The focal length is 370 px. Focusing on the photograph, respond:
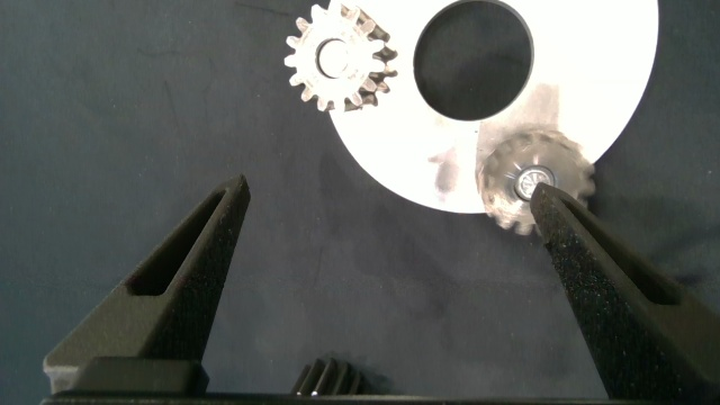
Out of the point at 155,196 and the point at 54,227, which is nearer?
the point at 155,196

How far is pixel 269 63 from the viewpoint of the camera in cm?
19.0

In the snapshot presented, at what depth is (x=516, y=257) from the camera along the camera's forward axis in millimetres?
187

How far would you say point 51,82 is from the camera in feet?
0.757

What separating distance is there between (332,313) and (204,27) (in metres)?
0.178

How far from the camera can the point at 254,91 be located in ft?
0.645

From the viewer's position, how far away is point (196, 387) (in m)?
0.061

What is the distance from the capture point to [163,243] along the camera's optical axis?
9.0cm

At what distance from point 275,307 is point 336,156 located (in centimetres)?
10.8

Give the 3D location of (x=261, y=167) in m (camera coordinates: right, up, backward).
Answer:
(-0.056, 0.020, -0.208)

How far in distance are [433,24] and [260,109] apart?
99 mm

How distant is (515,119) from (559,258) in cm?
7.6

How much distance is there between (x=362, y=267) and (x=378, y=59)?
11.6 centimetres

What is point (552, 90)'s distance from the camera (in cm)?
15.3

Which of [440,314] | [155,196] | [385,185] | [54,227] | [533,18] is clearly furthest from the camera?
[54,227]

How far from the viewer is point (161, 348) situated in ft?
0.227

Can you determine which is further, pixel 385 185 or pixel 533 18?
pixel 385 185

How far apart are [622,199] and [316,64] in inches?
5.92

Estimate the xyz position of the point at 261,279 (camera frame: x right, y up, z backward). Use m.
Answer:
(-0.062, -0.049, -0.231)

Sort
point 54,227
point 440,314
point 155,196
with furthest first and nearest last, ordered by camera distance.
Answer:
point 54,227 → point 155,196 → point 440,314

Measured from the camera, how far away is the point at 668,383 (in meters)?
0.066

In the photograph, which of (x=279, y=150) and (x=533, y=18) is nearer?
(x=533, y=18)

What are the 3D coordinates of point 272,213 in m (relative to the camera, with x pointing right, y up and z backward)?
(-0.051, -0.007, -0.215)
